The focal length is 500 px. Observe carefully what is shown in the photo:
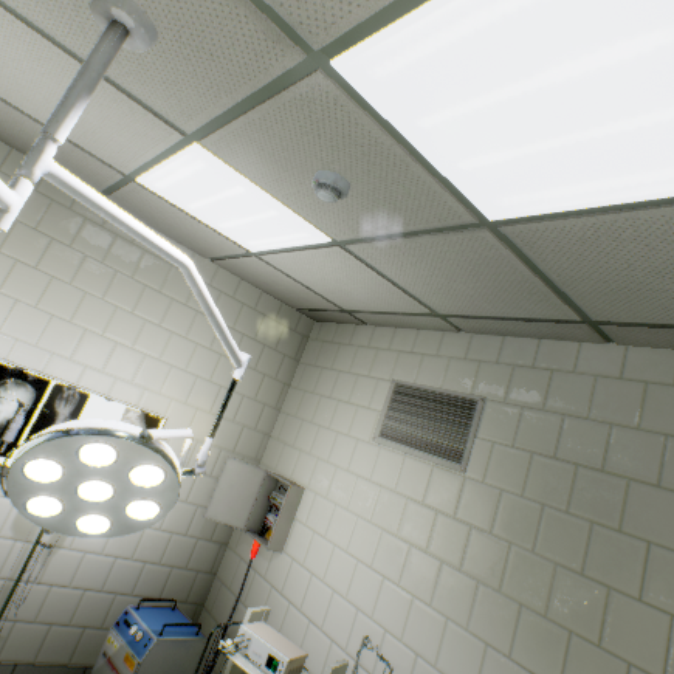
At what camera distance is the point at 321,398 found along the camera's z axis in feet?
14.7

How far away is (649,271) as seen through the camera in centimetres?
200

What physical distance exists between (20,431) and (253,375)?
1.87 m

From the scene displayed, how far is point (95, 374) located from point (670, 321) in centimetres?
368

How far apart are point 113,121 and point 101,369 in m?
2.07

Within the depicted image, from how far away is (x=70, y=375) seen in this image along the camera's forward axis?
365 centimetres

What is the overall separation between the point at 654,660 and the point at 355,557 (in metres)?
1.77

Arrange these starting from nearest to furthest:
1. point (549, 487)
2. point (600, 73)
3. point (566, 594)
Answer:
point (600, 73) → point (566, 594) → point (549, 487)

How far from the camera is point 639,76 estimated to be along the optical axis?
1.17 m

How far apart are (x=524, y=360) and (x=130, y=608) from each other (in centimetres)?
321

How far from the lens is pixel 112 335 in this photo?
381 cm

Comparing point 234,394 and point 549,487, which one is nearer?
point 549,487

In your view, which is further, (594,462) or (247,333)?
(247,333)

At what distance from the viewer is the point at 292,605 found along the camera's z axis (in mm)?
3806

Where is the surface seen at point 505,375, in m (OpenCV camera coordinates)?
(1.07, 0.23, 3.26)

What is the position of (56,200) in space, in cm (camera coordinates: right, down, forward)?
(-206, -101, 347)

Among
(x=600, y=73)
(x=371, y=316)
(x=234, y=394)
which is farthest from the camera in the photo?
(x=234, y=394)

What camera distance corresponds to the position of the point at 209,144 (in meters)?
2.24

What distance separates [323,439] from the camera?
426 centimetres

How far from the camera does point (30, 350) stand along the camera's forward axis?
347 cm

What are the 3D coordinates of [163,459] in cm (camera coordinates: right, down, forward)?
(-64, 44, 187)

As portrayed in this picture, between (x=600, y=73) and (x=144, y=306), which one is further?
(x=144, y=306)

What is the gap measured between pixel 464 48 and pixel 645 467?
87.1 inches
